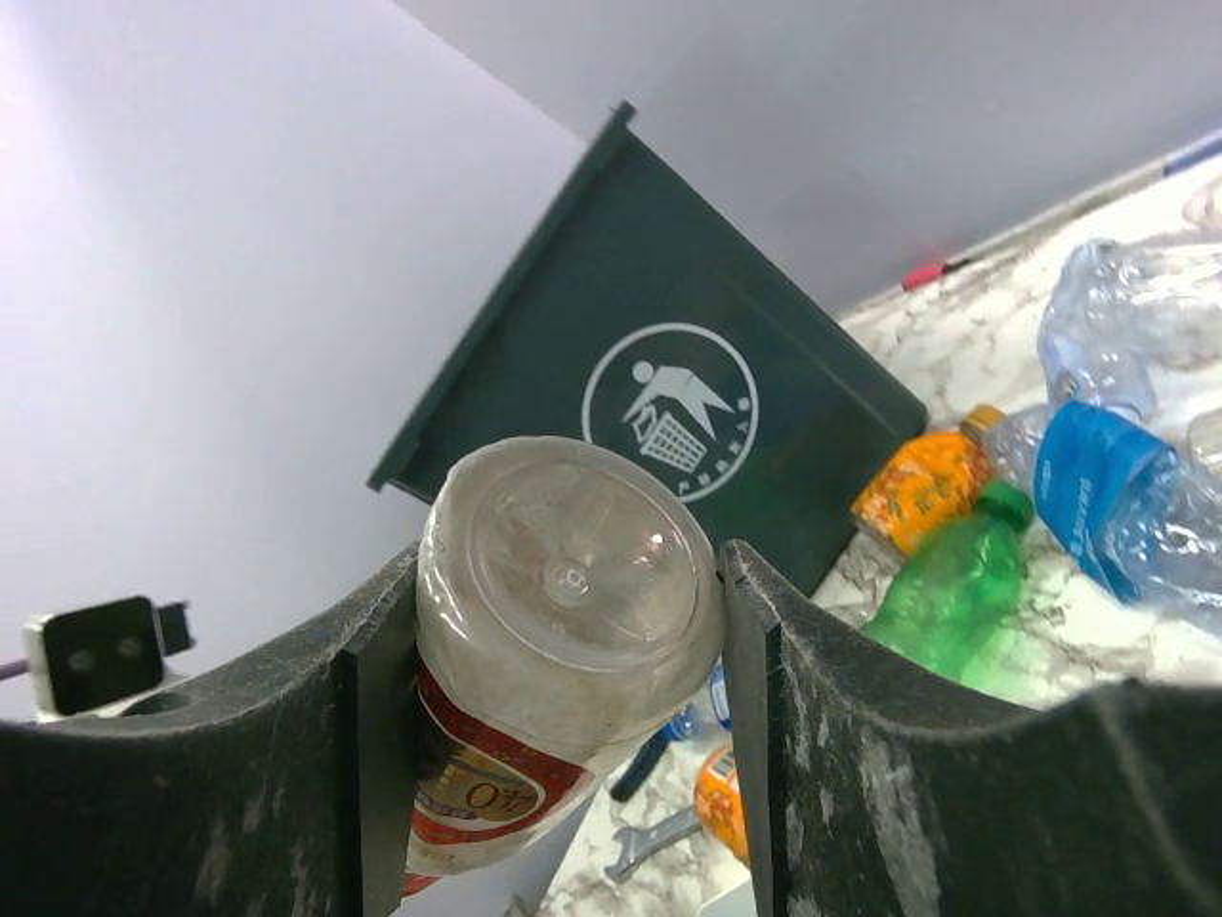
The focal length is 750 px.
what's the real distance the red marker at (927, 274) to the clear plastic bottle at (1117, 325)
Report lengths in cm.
roughly 33.4 centimeters
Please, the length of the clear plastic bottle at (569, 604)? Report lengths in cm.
roughly 6.7 centimeters
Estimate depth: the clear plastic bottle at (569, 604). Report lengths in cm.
roughly 12.4 centimeters
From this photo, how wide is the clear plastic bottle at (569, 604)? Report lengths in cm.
roughly 4.7 centimeters
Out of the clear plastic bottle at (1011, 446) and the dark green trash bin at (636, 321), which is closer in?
the clear plastic bottle
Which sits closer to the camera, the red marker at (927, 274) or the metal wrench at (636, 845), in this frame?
the metal wrench
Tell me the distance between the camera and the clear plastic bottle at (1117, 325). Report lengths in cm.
roughly 44.1 centimeters
